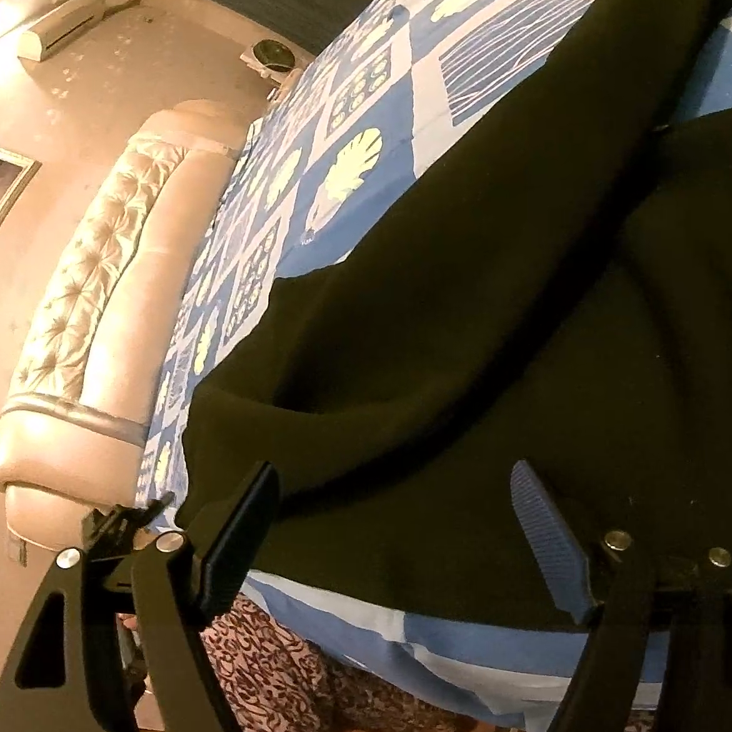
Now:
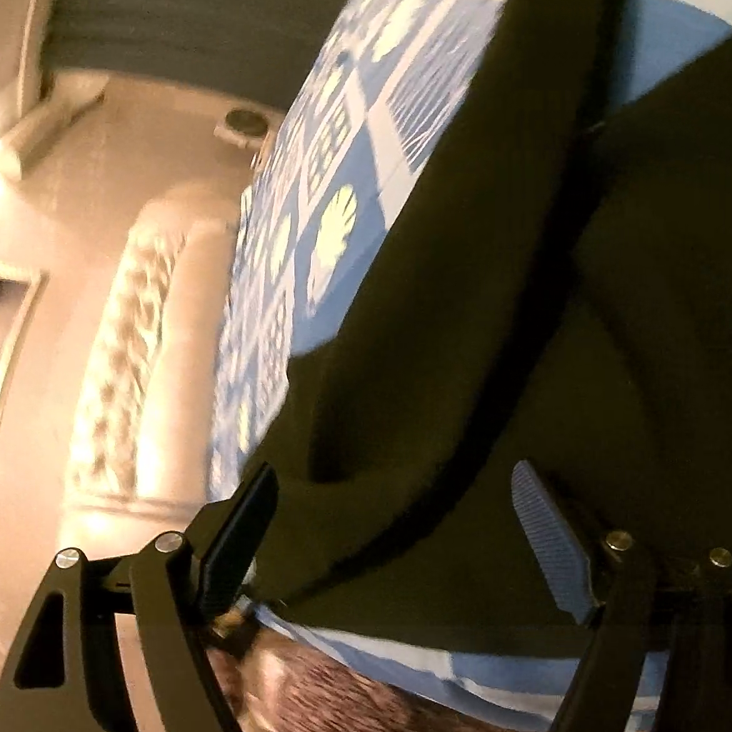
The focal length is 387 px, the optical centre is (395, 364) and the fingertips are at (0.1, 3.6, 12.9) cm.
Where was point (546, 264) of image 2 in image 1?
[588, 232]
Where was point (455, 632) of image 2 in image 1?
[413, 593]
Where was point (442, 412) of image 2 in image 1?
[451, 350]
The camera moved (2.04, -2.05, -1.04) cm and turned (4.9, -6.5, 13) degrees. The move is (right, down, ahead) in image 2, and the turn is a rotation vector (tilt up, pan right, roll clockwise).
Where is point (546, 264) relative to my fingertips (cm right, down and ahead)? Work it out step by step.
Same point in image 1: (588, 232)
Lens distortion: too large to triangulate
Estimated depth ≈ 14.0 cm
Right of the camera ≈ 5.9 cm
Down from the camera ≈ -3.9 cm
Offset = (right, down, depth) − fingertips = (5.9, -3.9, 14.0) − (0.1, 3.6, 12.9) = (5.8, -7.5, 1.1) cm
Would the fingertips close on that exact spot? no
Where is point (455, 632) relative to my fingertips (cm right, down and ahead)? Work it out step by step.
Same point in image 1: (413, 593)
Lens distortion: noticeable, but triangulation still works here
Corrected for the turn = (413, 593) rotated by (-4.9, 6.5, -13) degrees = (519, 629)
Shift in x = 519 − 455 = 64 px
Pixels from centre = 519 − 395 = 124 px
Depth = (focal length × move right − pixels from centre × move ahead) ÷ shift = (387 × 2.04 − 124 × (-1.04)) ÷ 64 = (789.48 − (-128.96)) ÷ 64 = 918.44 ÷ 64 = 14.4 cm
Right of the camera ≈ 2.7 cm
Down from the camera ≈ 12.3 cm
Offset = (right, down, depth) − fingertips = (2.7, 12.3, 14.4) − (0.1, 3.6, 12.9) = (2.6, 8.7, 1.5) cm
Would the fingertips close on that exact spot? no
